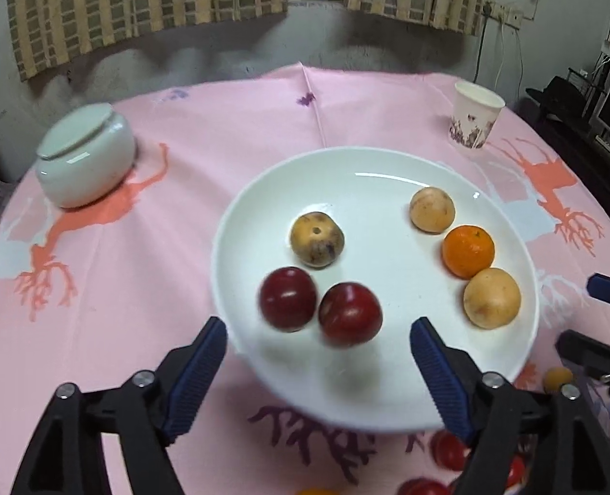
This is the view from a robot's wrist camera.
<question>What's the range from the camera to the white plate at (365,168)?</question>
<answer>278mm.</answer>
<question>What's the distance from my viewpoint to the dark red fruit at (350,314)?</question>
<answer>162mm.</answer>
<question>The surface at (347,107) — depth?</question>
<answer>377mm.</answer>
<question>Verify: the surface at (266,123) has smaller depth from the camera than the surface at (278,401).</question>
<answer>No.</answer>
<question>Which is farther out, the surface at (442,437) or the surface at (529,376)?</question>
<answer>The surface at (529,376).</answer>
<question>Ranking the surface at (341,29) and the surface at (523,290) by distance from the camera, which comes out farther?</question>
<answer>The surface at (341,29).</answer>
